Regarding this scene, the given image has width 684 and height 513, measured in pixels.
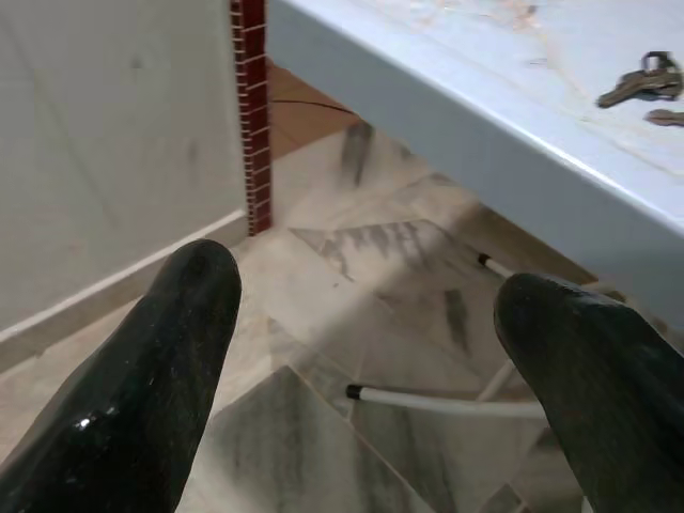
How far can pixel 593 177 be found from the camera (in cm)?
17.0

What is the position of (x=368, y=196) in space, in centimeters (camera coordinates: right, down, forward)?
(6.5, -15.4, 113.9)

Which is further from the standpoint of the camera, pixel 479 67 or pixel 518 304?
pixel 479 67

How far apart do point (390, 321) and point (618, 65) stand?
28.70 inches

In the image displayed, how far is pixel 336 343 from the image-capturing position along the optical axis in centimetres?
88.0

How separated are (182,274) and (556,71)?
220 millimetres

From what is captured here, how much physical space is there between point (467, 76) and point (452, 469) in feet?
2.52

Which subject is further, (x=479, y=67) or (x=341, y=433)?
(x=341, y=433)

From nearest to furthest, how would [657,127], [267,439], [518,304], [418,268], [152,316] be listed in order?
[152,316] → [518,304] → [657,127] → [267,439] → [418,268]

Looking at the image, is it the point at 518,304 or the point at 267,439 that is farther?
the point at 267,439

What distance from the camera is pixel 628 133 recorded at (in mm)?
192

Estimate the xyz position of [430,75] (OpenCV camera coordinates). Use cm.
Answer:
(4.0, -8.3, 20.0)

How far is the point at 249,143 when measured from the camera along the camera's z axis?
828 millimetres

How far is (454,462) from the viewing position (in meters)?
0.80

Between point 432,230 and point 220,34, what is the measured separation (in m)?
0.65

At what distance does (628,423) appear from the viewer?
2.45 inches

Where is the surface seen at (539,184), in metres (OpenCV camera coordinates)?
(0.083, -0.030, 0.183)

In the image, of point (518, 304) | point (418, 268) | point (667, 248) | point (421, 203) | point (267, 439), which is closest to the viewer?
point (518, 304)

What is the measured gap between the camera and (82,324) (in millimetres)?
825

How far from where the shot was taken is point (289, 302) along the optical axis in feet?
3.01

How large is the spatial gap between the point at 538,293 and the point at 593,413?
0.03 metres

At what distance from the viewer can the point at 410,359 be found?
0.87 metres

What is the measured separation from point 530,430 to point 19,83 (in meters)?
0.99
